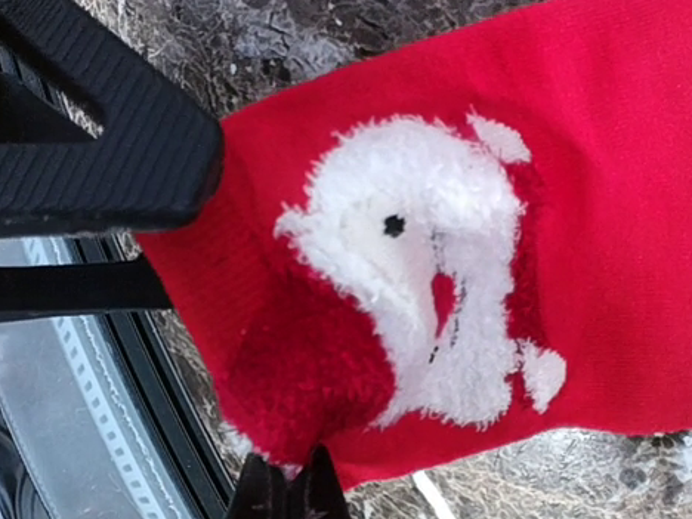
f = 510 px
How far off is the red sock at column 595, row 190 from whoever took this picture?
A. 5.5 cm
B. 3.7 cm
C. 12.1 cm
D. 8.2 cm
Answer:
D. 8.2 cm
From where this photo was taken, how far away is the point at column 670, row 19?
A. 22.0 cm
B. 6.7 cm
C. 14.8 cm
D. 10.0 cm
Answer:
B. 6.7 cm
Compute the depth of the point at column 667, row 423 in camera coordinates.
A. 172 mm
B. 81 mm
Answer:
B. 81 mm
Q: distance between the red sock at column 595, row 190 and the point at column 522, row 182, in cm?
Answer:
1.4 cm
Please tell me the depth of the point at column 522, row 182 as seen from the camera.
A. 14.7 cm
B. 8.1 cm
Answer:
B. 8.1 cm
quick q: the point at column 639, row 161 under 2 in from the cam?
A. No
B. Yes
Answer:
A. No
